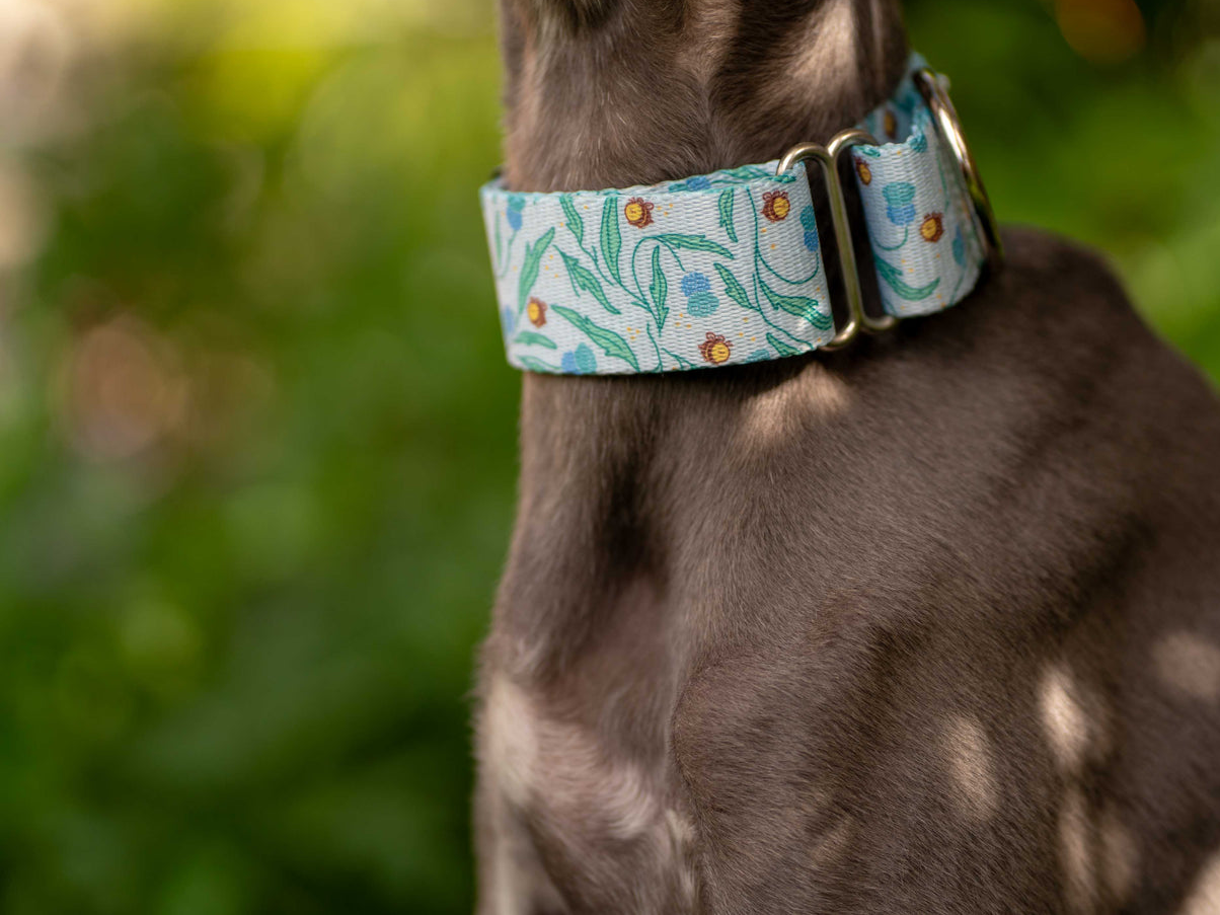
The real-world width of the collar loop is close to 4.1 cm.
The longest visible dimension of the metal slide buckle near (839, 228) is 4.1 cm.
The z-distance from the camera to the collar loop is 45.3 cm.
